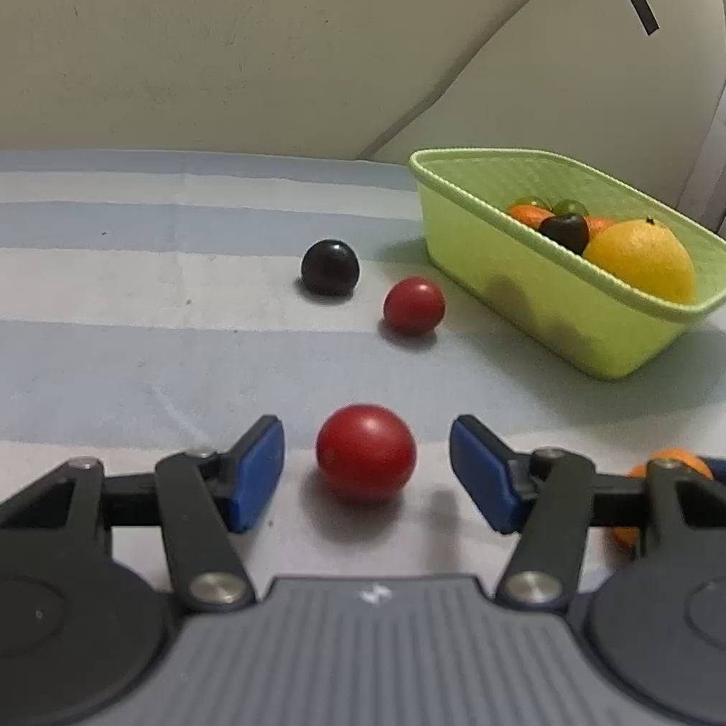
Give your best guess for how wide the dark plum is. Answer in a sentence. The true width of the dark plum is 2.8 cm.
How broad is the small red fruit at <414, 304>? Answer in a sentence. The physical width of the small red fruit at <414, 304> comes out to 2.7 cm.
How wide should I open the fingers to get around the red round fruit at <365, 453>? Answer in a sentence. To fit around the red round fruit at <365, 453>, the fingers should spread 2.9 cm.
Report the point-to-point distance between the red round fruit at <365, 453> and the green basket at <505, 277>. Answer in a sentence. In the real scene, the red round fruit at <365, 453> and the green basket are separated by 13.6 cm, point to point.
